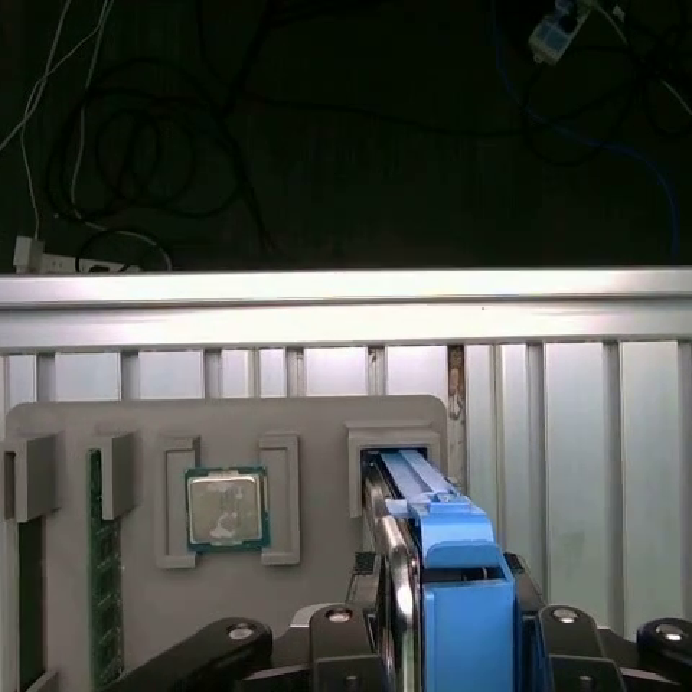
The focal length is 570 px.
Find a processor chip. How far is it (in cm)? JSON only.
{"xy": [225, 505], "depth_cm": 25.6}
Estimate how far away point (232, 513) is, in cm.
25.7
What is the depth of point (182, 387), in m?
0.275
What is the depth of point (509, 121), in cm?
114.0
